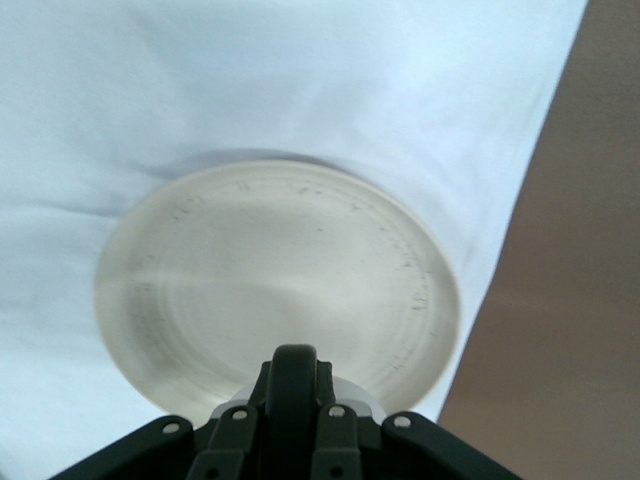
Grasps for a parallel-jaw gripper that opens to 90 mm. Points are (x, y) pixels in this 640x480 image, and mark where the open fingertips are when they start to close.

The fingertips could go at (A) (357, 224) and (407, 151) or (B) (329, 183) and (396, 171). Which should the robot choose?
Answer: A

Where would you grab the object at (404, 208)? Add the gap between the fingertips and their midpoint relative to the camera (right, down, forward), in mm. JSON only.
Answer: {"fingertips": [[359, 202], [388, 163]], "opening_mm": 27, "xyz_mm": [28, -32, 213]}

